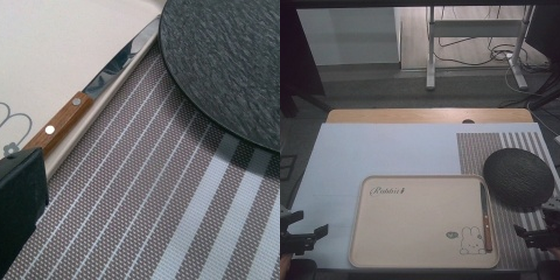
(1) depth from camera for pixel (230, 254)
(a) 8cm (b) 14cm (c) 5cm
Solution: b
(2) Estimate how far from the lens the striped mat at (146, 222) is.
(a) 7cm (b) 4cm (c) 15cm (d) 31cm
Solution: c
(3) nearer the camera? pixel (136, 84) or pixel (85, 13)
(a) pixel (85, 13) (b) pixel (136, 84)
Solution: b
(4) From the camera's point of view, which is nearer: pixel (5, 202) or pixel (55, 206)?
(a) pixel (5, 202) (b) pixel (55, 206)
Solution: a
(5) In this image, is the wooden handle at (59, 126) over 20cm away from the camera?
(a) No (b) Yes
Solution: a
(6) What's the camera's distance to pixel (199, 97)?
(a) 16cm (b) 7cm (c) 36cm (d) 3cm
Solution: a
